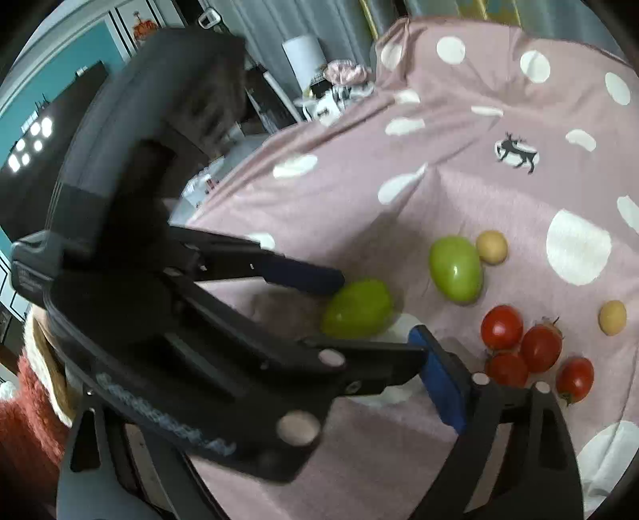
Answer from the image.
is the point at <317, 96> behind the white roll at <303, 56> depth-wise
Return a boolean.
false
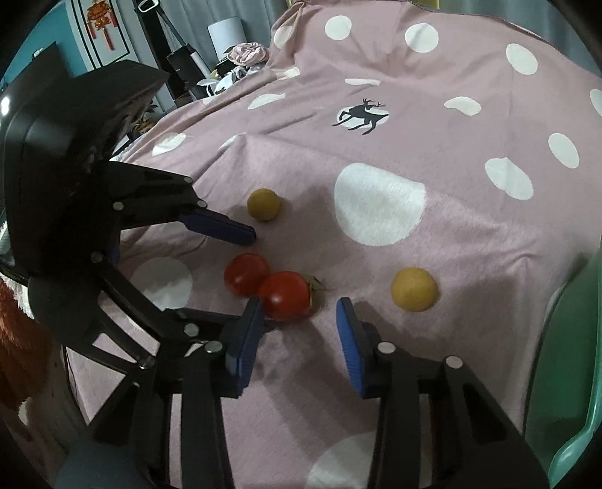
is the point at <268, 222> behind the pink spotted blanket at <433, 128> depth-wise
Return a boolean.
false
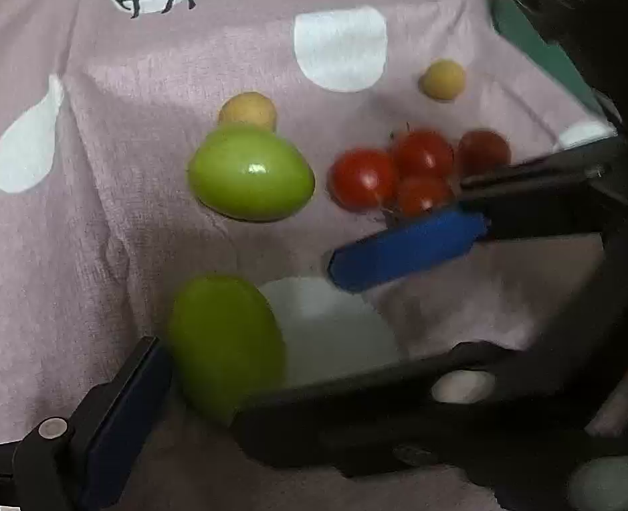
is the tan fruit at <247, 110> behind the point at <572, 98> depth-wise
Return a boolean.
false
